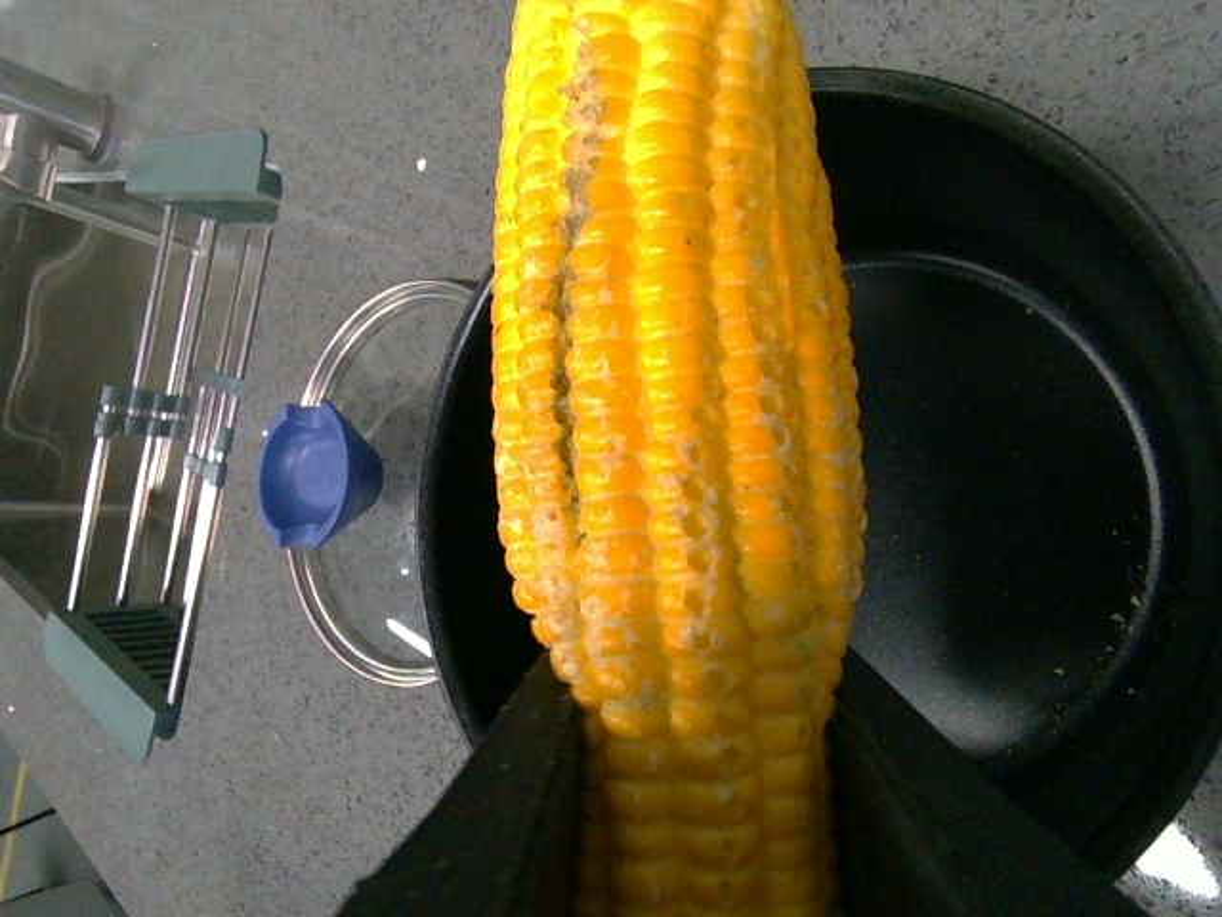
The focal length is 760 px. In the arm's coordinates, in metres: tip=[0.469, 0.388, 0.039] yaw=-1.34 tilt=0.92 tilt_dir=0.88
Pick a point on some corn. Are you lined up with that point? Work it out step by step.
Corn: at (667, 381)
Where the gripper would land if lowered vertically: (944, 621)
Gap right in the image ≈ 0.015 m (as if seen from straight overhead; perspective puts the point's pixel left of the landing spot)
Gap up in the image ≈ 0.027 m
Image right, in the arm's axes = (cos(yaw), sin(yaw)) = (cos(-1.34), sin(-1.34)) = (0.229, -0.973)
Image up, in the arm's axes = (-sin(yaw), cos(yaw)) = (0.973, 0.229)
Move = gap right × image right + gap up × image up = 0.015 × (0.229, -0.973) + 0.027 × (0.973, 0.229) = (0.030, -0.008) m
Goal = tip + move = (0.469, 0.388) + (0.030, -0.008) = (0.499, 0.380) m
Length of the move = √(0.030² + (-0.008)²) = 0.031 m
Lined up (within 0.02 m)? 0.031 ≥ 0.02, so no
